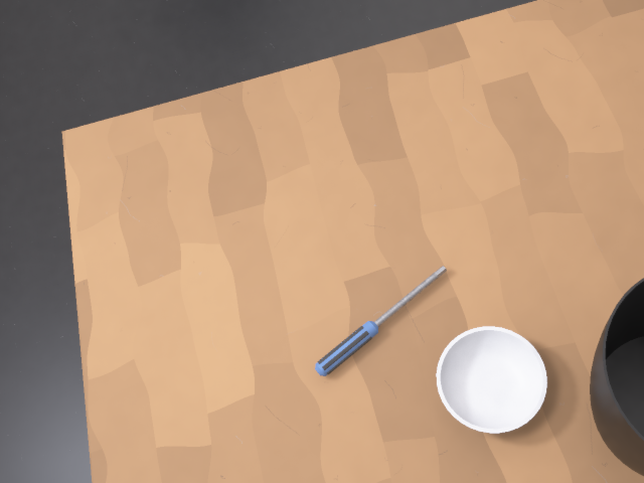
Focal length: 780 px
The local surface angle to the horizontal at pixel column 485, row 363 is 1 deg.
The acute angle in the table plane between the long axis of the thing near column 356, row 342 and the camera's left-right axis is 38 deg.
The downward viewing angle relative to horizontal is 64 deg.
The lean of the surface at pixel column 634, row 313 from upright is 6 deg.
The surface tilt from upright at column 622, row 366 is 90 deg.
